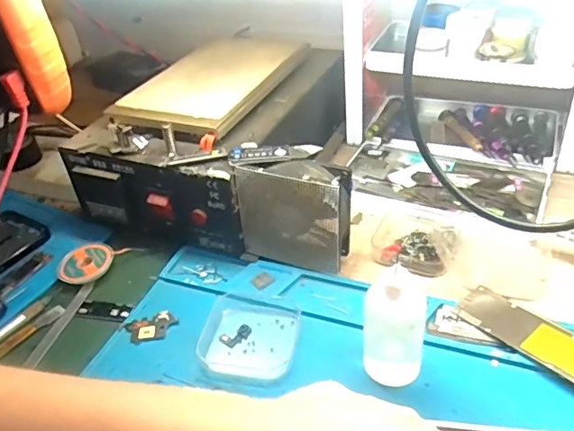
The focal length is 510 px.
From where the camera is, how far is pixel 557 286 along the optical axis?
0.367 metres

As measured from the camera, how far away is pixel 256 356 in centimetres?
34.2

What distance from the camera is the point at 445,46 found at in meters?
0.477

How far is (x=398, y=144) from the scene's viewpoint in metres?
0.530

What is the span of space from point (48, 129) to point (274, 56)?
0.876 feet

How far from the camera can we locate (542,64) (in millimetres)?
445

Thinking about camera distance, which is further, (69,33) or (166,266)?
(69,33)

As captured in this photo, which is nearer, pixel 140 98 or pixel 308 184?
pixel 308 184

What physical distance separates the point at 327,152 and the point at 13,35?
1.012 ft

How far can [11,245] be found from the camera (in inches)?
17.57

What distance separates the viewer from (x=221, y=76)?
0.469m

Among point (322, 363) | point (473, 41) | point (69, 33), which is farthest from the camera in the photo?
point (69, 33)

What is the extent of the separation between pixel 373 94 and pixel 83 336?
36.2 cm

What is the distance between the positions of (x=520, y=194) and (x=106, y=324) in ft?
1.185

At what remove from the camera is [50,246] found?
0.450m

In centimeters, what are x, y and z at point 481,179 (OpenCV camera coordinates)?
(18.0, -3.3, 48.0)

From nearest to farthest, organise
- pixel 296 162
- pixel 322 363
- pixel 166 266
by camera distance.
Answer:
pixel 322 363
pixel 296 162
pixel 166 266

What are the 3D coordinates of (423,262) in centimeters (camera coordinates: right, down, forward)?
(10.4, 3.6, 39.4)

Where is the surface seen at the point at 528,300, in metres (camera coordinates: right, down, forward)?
(0.166, 0.059, 0.357)

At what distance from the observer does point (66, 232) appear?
47.0cm

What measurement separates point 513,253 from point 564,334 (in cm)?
7.9

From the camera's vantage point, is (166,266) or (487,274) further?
(166,266)

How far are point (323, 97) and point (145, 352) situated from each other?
0.925 ft
